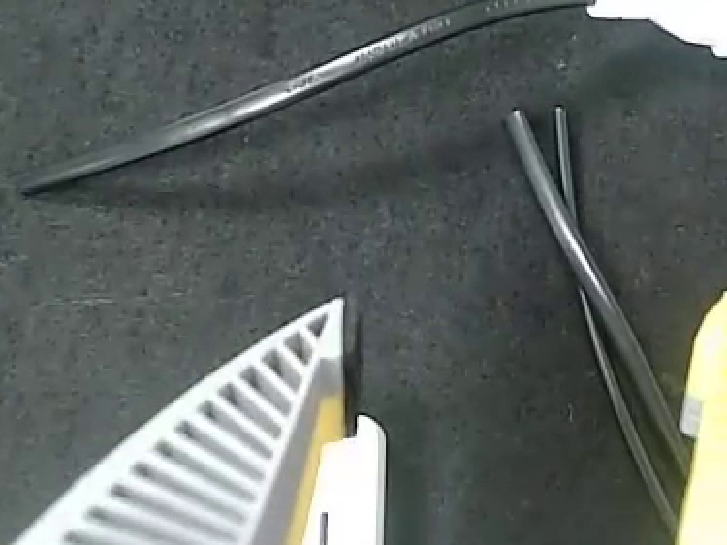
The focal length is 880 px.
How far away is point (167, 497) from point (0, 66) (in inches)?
5.31

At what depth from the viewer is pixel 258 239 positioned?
0.600ft

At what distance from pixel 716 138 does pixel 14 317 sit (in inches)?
5.88

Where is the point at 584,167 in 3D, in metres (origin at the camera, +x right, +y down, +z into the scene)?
(0.047, -0.022, 0.183)

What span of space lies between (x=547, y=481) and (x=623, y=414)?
0.064 ft

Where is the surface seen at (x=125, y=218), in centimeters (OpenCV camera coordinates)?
(-5.0, -1.1, 18.5)

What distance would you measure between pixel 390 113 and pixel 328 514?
0.271 ft

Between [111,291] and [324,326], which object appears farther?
[111,291]

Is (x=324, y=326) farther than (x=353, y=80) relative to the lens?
No

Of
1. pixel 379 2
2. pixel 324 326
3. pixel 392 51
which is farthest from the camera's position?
pixel 379 2

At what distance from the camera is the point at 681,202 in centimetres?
18.0

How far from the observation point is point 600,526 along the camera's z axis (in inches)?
6.67

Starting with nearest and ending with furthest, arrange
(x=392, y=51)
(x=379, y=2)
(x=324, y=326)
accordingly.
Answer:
(x=324, y=326) → (x=392, y=51) → (x=379, y=2)

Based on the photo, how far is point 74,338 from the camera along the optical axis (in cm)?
18.1

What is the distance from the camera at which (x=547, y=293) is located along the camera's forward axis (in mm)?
178

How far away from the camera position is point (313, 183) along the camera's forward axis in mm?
185

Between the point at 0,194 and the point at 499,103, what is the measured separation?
107 millimetres

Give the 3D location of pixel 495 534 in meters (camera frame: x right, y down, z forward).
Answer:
(0.025, 0.049, 0.170)

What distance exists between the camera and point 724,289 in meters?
0.176

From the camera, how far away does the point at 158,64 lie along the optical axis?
0.628 ft

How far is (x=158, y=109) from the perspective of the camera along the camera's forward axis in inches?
7.46

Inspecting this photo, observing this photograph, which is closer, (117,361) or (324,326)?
(324,326)

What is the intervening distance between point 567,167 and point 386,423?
64mm
